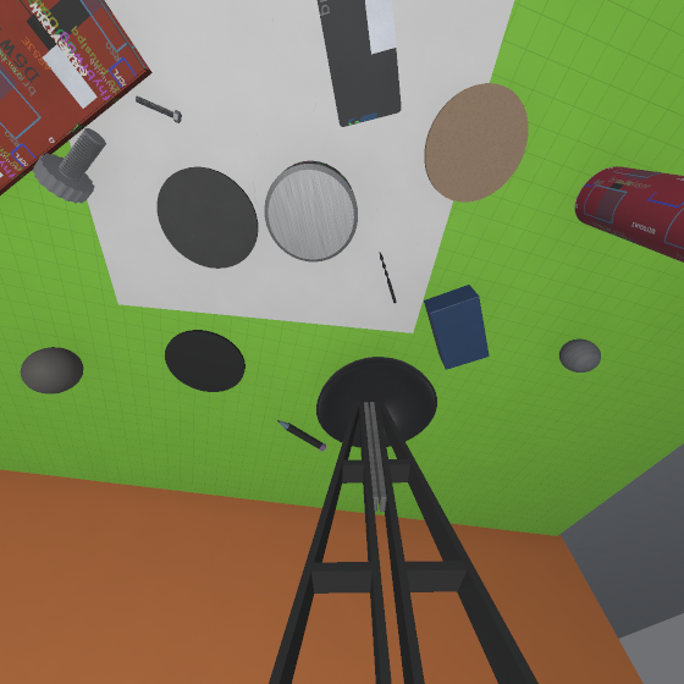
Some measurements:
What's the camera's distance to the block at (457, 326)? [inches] 14.2in.
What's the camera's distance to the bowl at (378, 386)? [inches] 17.6in.
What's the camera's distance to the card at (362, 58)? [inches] 9.9in.
